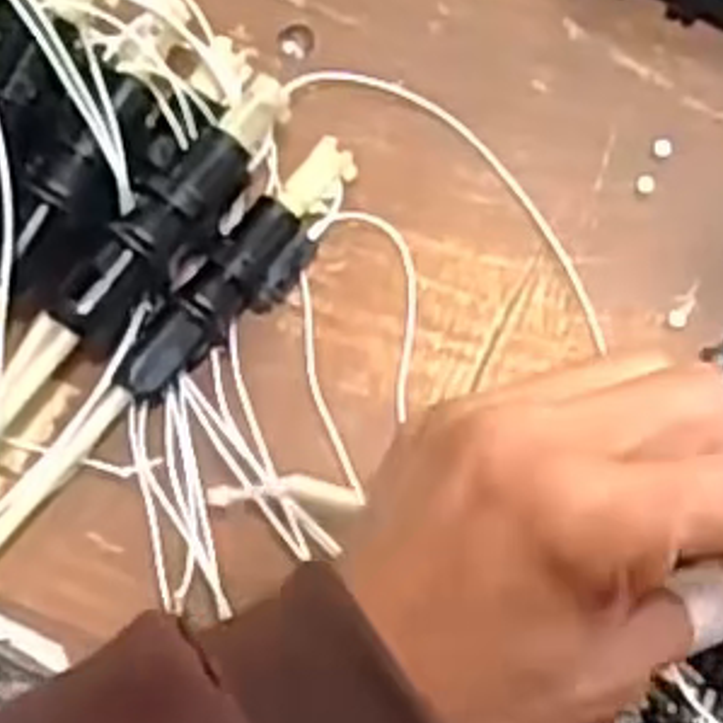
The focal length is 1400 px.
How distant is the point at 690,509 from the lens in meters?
0.262

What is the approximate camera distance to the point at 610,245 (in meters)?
0.412

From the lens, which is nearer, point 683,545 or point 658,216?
point 683,545

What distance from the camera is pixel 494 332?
1.334 ft

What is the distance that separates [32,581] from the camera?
0.397 m

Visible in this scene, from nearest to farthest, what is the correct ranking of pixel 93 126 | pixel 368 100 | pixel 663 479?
pixel 663 479, pixel 93 126, pixel 368 100

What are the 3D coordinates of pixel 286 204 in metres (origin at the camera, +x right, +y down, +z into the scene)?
(-0.021, -0.044, 0.407)

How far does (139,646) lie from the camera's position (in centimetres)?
27.5

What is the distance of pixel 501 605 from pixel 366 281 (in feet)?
0.550

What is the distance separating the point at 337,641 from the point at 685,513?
0.234ft

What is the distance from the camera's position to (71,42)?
1.269ft

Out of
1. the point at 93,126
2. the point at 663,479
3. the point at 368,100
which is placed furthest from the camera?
the point at 368,100

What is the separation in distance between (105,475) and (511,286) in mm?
127

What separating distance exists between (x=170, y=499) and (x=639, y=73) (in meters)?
0.188

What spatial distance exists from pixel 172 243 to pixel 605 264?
0.124m

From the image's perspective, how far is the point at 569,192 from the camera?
41.5 centimetres

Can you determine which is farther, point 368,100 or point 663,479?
point 368,100

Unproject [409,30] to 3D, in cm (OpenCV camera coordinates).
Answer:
(1.5, -10.0, 43.3)

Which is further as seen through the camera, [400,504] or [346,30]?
[346,30]

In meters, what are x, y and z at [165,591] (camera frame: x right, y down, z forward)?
(-0.053, 0.063, 0.390)

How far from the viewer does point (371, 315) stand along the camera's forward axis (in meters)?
0.409

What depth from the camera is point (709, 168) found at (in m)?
0.415

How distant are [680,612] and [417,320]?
14.5 centimetres
